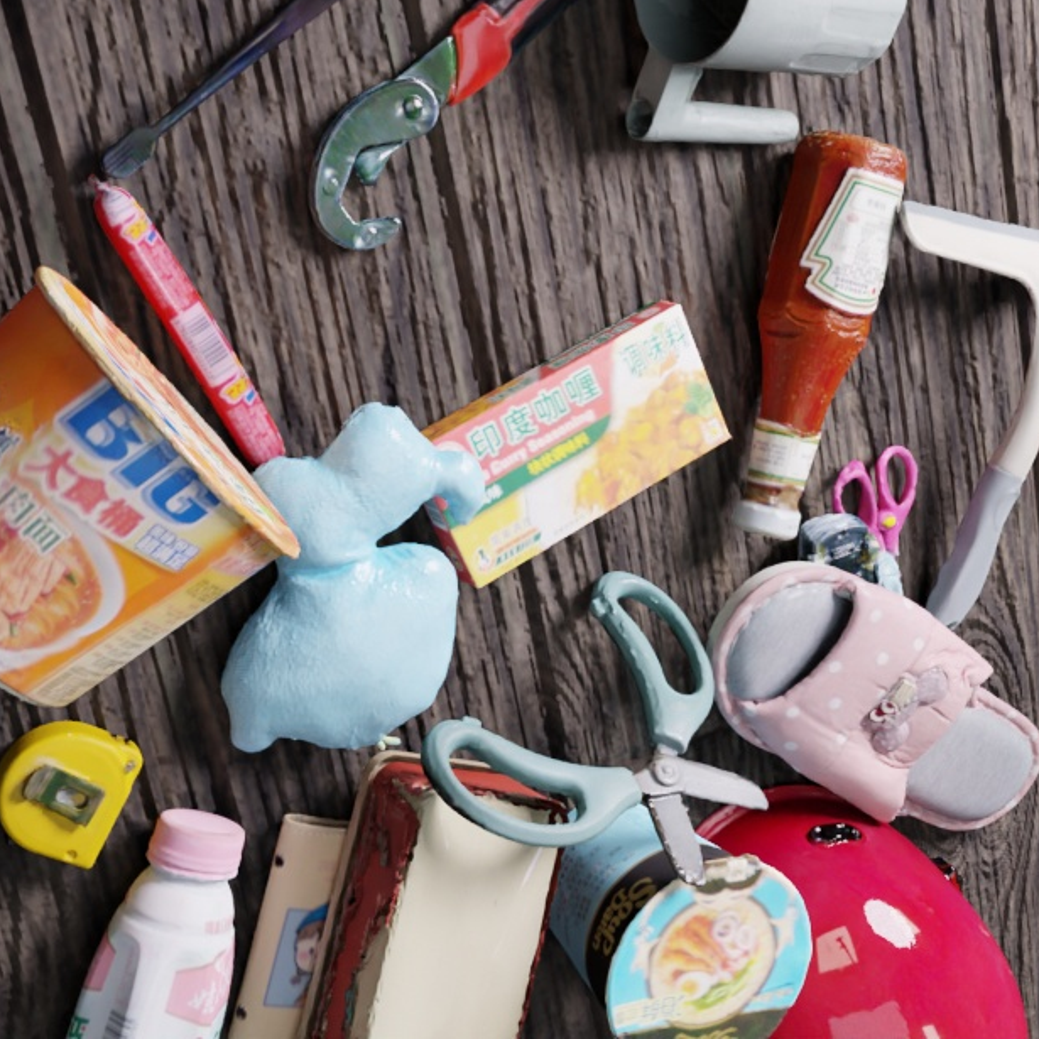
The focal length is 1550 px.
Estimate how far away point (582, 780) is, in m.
0.72
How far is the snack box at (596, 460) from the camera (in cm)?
75.9
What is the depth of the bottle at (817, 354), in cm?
79.4
